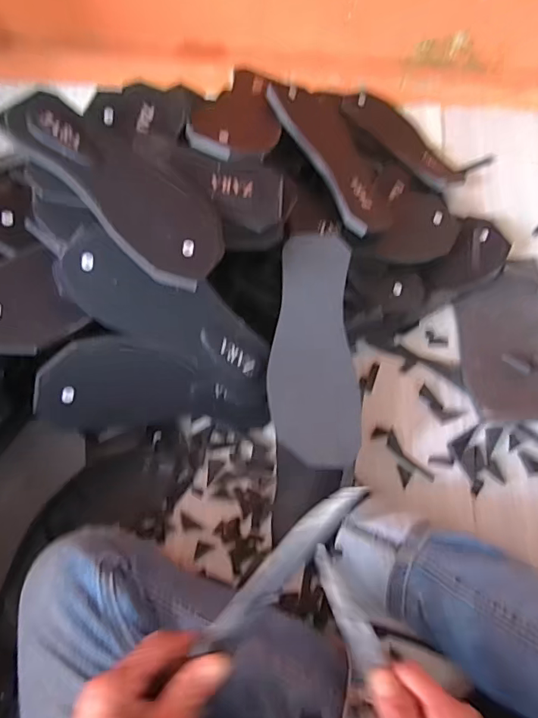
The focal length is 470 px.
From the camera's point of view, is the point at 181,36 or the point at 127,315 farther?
the point at 181,36

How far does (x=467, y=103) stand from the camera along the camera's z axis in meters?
0.83

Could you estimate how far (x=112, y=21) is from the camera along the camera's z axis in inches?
32.12

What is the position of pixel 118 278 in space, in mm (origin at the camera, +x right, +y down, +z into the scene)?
(-151, -81, 471)

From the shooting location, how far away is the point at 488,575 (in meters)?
0.43

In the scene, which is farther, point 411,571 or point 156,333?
point 156,333

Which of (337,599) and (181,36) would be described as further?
(181,36)

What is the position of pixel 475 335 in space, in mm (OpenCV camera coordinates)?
(272, -31, 618)

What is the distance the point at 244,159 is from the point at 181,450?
1.133ft

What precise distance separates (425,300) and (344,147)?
23.6cm

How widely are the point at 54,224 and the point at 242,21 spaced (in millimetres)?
604

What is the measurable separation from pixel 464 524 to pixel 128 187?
518 mm

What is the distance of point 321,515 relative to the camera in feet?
1.07

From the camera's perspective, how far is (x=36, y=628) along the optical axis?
0.38m

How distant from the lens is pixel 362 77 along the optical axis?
829 millimetres

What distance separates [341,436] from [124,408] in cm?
23.8

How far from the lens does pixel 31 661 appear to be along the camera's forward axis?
38.1 cm

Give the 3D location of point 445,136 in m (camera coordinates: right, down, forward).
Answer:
(0.300, -0.378, 0.801)

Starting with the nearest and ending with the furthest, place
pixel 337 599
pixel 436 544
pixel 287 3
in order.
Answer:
1. pixel 337 599
2. pixel 436 544
3. pixel 287 3

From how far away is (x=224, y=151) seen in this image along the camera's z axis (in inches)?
20.70

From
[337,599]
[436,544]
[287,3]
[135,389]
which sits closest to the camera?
[337,599]

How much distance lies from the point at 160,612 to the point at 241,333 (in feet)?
0.93

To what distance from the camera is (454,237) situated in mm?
660
